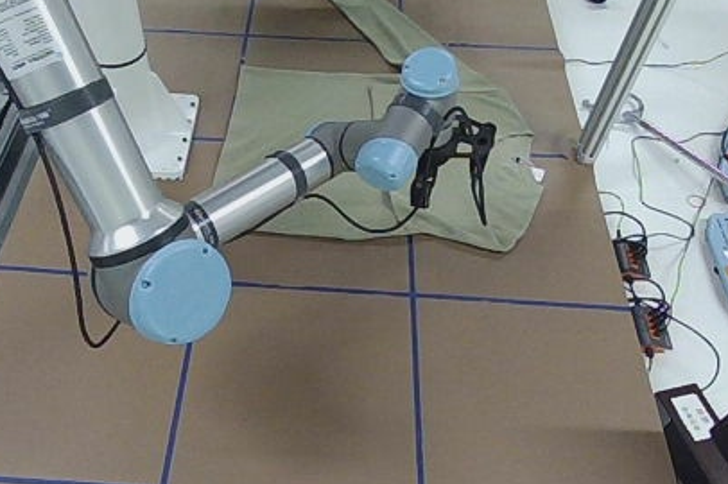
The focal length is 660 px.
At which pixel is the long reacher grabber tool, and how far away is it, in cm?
(633, 115), 167.4 cm
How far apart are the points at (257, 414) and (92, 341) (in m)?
0.327
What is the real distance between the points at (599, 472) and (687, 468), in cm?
18.8
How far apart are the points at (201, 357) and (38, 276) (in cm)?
36.7
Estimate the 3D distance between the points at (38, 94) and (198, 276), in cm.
23.3
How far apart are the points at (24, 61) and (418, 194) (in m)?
0.677
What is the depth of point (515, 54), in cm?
165.8
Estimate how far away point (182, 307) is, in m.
0.703
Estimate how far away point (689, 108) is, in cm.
170.8
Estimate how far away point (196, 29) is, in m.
1.718
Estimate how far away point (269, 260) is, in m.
1.278
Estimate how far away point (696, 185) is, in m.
1.543
